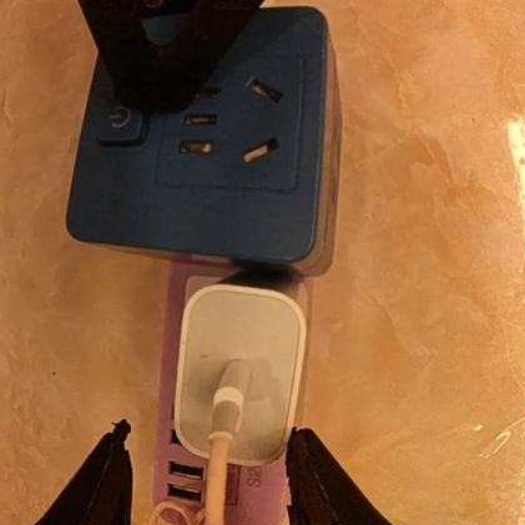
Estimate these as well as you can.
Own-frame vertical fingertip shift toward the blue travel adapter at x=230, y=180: up
